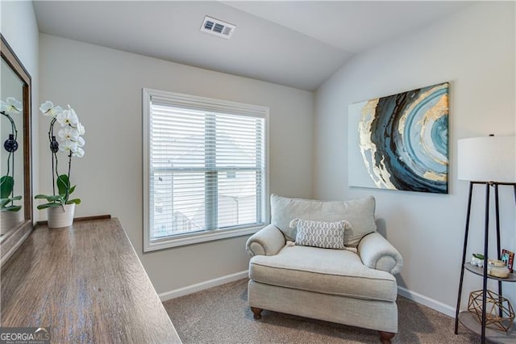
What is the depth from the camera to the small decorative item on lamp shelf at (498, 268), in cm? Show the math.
Edges: (487, 270), (510, 270)
Physical size parallel to the image plane ≈ 15.6 cm
Size in pixels = 510 - 487 = 23 px
Focal length ≈ 250 px
Distance from the camera = focal length · physical size / size in pixels = 250 · 15.6 / 23 = 169.6 cm
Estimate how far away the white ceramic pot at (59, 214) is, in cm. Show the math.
Edges: (47, 216), (74, 216)
Physical size parallel to the image plane ≈ 16.5 cm
Size in pixels = 74 - 47 = 27 px
Distance from the camera = focal length · physical size / size in pixels = 250 · 16.5 / 27 = 152.8 cm
